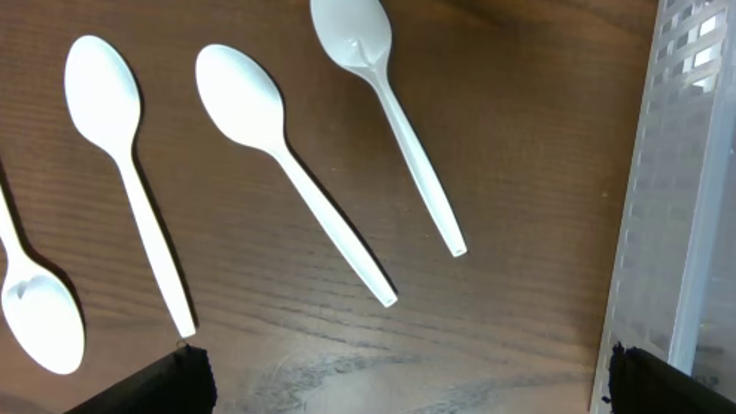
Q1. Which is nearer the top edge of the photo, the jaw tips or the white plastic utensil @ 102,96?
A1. The white plastic utensil @ 102,96 is closer to the top edge than the jaw tips.

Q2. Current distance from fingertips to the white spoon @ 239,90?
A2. The white spoon @ 239,90 is 20.5 cm away.

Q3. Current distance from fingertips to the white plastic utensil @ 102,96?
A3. The white plastic utensil @ 102,96 is 24.3 cm away.

